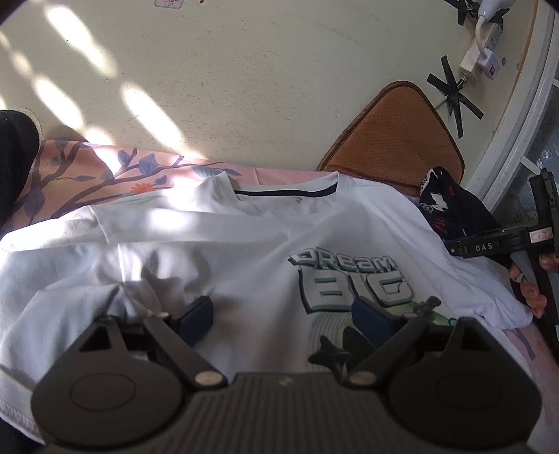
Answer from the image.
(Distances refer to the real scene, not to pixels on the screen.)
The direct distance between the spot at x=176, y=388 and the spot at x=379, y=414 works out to 5.0 centimeters.
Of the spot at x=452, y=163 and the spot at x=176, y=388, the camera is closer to the spot at x=176, y=388.
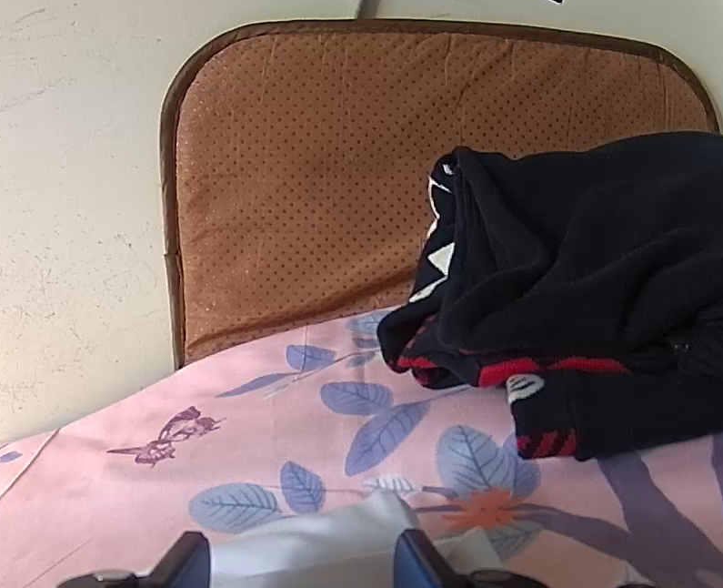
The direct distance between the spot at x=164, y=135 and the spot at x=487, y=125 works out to 19.9 centimeters.
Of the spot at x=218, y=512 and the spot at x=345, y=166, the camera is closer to the spot at x=218, y=512.
